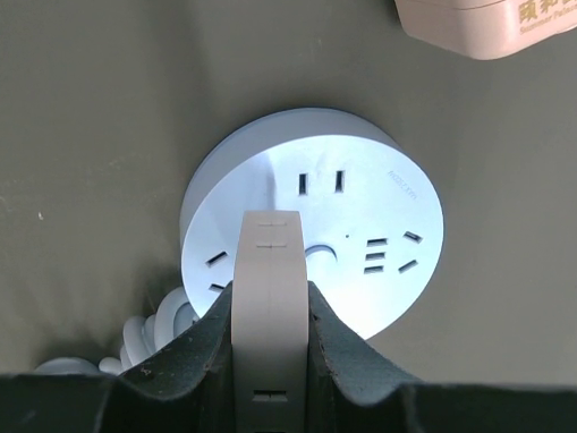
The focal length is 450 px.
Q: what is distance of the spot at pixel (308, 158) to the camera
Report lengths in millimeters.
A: Somewhere near 147 mm.
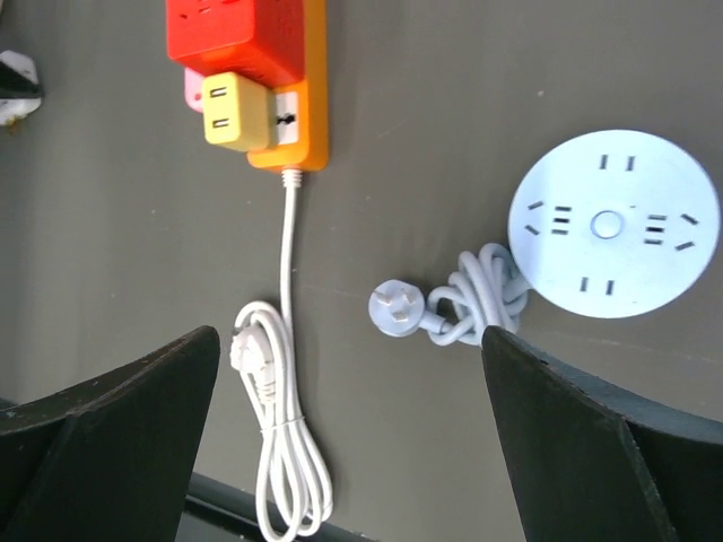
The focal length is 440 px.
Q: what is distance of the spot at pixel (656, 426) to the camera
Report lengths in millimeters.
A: Somewhere near 71 mm.
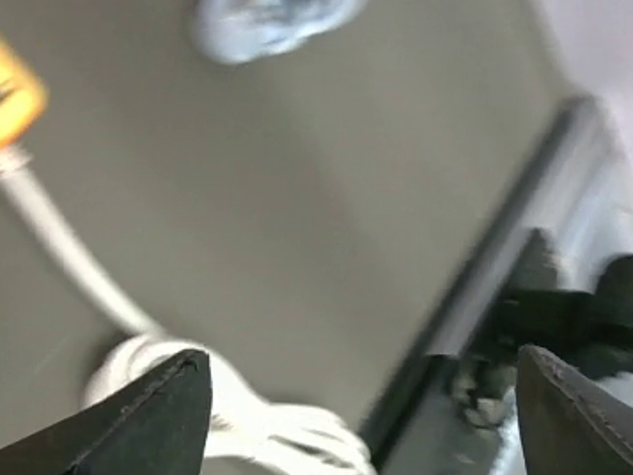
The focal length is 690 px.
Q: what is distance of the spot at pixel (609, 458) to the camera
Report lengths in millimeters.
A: Somewhere near 88 mm.
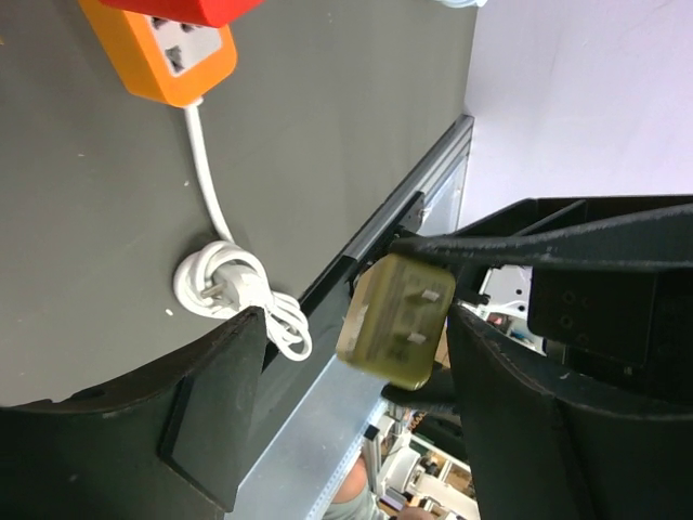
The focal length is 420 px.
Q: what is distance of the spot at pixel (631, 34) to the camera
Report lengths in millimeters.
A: Somewhere near 543 mm.
